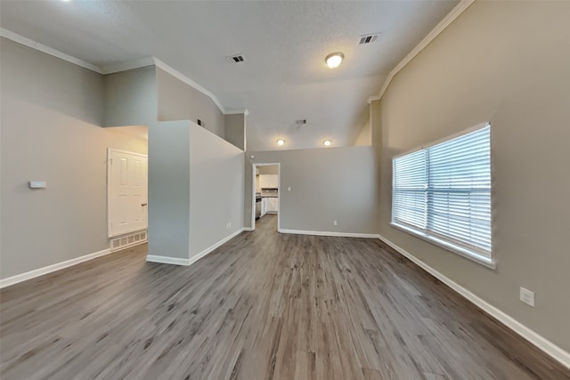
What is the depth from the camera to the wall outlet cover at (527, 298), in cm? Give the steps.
Opposite edges: (519, 287), (533, 306)
Actual span parallel to the image plane ≈ 20.9 cm
Apparent span = √((533 − 519)² + (306 − 287)²) = 24 px
Focal length ≈ 180 px
Distance = focal length × actual span / apparent span = 180 × 20.9 / 24 = 156.7 cm
